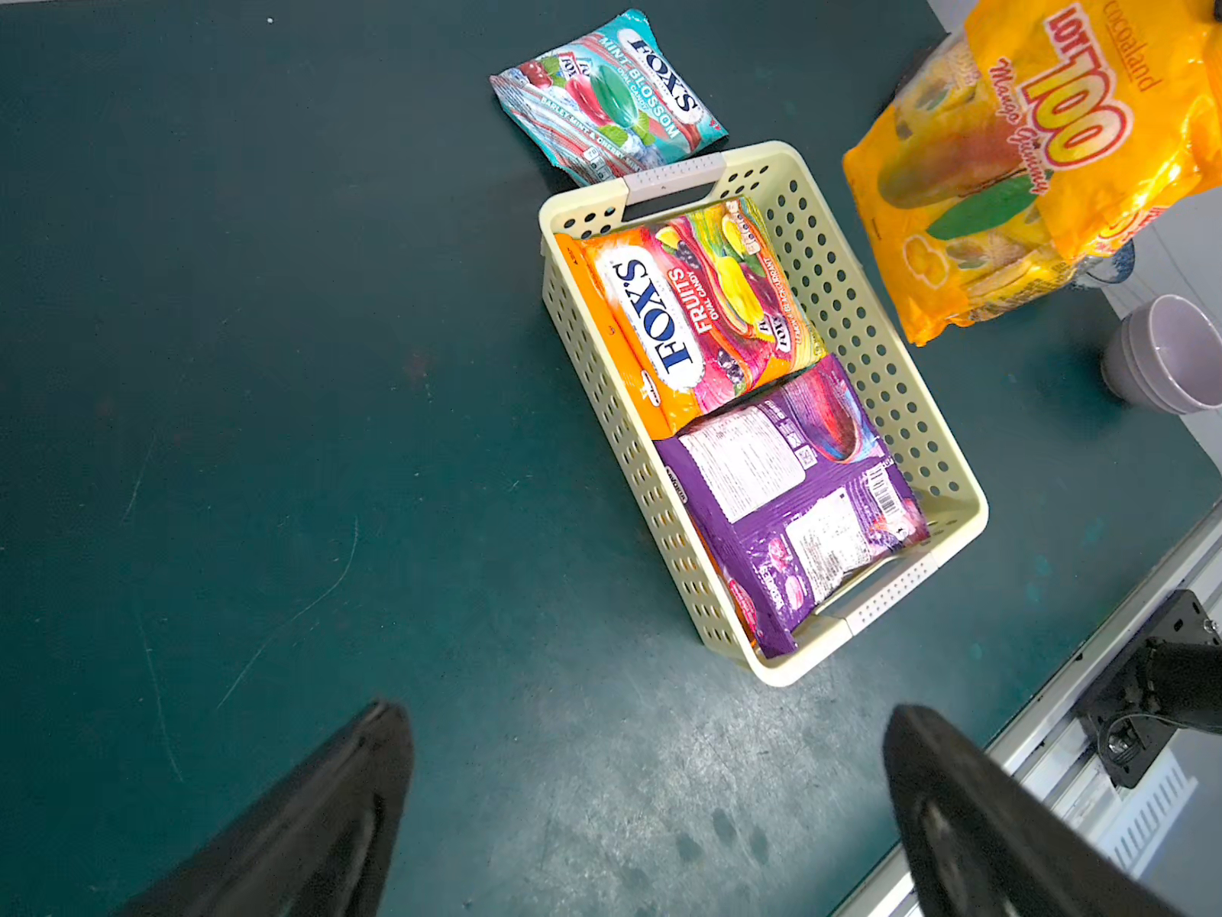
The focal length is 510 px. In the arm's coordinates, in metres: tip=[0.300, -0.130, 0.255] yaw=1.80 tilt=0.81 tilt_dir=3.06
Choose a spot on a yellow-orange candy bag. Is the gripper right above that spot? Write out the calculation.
Yellow-orange candy bag: pixel (1071, 116)
Going straight down, the gripper lands at: (530, 649)
Error right in the image ≈ 0.213 m
Error up in the image ≈ 0.226 m
Image right, in the arm's axes = (cos(yaw), sin(yaw)) = (cos(1.80), sin(1.80)) = (-0.227, 0.974)
Image up, in the arm's axes = (-sin(yaw), cos(yaw)) = (-0.974, -0.227)
Move = error right × image right + error up × image up = 0.213 × (-0.227, 0.974) + 0.226 × (-0.974, -0.227) = (-0.268, 0.156) m
New position = tip + move = (0.300, -0.130) + (-0.268, 0.156) = (0.032, 0.026) m
Length of the move = √((-0.268)² + 0.156²) = 0.310 m
Lined up (within 0.02 m)? 0.310 ≥ 0.02, so no
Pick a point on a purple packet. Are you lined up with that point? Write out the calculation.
Purple packet: pixel (787, 475)
Going straight down, the gripper lands at: (530, 649)
Error right in the image ≈ 0.140 m
Error up in the image ≈ 0.095 m
Image right, in the arm's axes = (cos(yaw), sin(yaw)) = (cos(1.80), sin(1.80)) = (-0.227, 0.974)
Image up, in the arm's axes = (-sin(yaw), cos(yaw)) = (-0.974, -0.227)
Move = error right × image right + error up × image up = 0.140 × (-0.227, 0.974) + 0.095 × (-0.974, -0.227) = (-0.124, 0.115) m
New position = tip + move = (0.300, -0.130) + (-0.124, 0.115) = (0.176, -0.015) m
Length of the move = √((-0.124)² + 0.115²) = 0.169 m
Lined up (within 0.02 m)? 0.169 ≥ 0.02, so no
